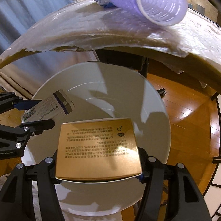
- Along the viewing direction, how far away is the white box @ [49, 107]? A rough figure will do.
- Its depth is about 0.13 metres.
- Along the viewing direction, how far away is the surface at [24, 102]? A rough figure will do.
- Its depth is about 0.13 metres.
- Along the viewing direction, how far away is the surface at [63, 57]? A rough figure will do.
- Its depth is about 0.65 metres.
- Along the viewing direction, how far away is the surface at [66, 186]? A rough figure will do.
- Its depth is about 0.15 metres.
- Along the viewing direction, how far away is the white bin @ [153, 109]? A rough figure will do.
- Its depth is about 0.14 metres.
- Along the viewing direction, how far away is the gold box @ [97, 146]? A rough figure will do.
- Its depth is about 0.07 metres.
